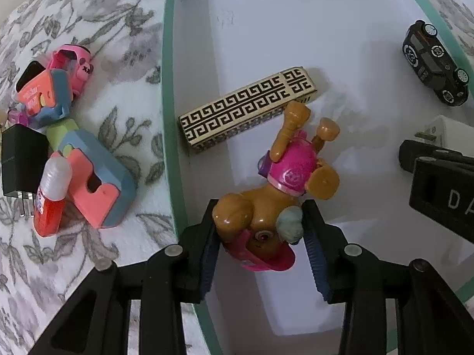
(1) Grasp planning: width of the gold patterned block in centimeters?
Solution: about 2.3 cm
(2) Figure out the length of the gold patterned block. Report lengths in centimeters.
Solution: about 8.1 cm
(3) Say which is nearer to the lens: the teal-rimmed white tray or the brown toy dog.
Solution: the brown toy dog
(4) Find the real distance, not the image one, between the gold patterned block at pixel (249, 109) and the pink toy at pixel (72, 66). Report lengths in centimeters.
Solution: about 18.6 cm
